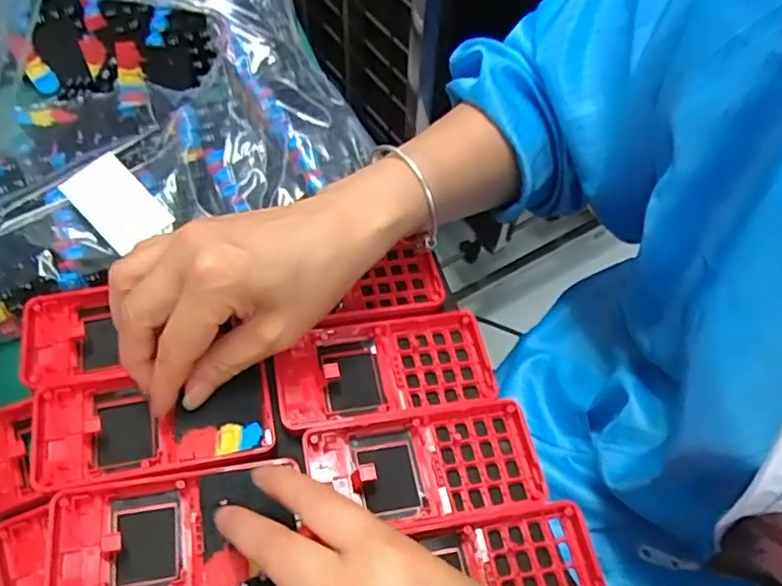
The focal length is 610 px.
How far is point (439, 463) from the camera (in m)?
0.321
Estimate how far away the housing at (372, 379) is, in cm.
35.2
